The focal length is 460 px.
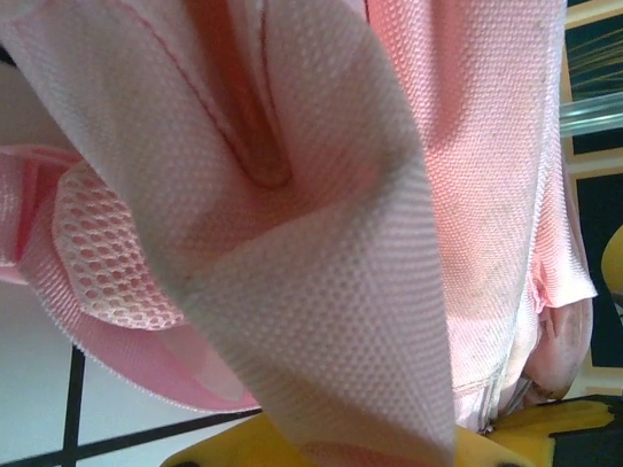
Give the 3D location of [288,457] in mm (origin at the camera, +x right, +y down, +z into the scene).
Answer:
(-3, 34, 67)

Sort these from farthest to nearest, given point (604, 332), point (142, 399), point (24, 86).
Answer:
1. point (604, 332)
2. point (142, 399)
3. point (24, 86)

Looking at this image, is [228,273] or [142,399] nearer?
[228,273]

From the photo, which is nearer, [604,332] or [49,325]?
[49,325]

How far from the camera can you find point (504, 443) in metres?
0.23

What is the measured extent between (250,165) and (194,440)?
12.7cm

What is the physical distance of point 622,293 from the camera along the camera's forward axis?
0.23 meters

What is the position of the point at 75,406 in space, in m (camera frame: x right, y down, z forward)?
(-0.064, 0.047, 0.123)

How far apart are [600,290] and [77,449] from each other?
781 mm

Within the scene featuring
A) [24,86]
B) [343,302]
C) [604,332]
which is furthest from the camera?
[604,332]

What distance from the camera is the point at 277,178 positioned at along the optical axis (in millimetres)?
62

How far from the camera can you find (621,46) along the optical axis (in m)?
0.59

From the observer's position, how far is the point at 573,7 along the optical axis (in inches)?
20.58

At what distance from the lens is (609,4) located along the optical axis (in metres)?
0.51

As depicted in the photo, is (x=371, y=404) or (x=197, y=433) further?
(x=197, y=433)

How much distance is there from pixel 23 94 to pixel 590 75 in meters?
0.75

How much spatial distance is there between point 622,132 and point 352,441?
85.4cm

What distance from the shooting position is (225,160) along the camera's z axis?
6.1 centimetres

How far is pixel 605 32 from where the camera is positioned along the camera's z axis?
0.56 meters

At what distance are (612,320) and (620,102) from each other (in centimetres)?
34.7

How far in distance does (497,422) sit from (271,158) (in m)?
0.24

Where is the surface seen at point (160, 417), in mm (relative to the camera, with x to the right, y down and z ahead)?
(-49, 59, 145)

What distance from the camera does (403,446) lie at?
58mm
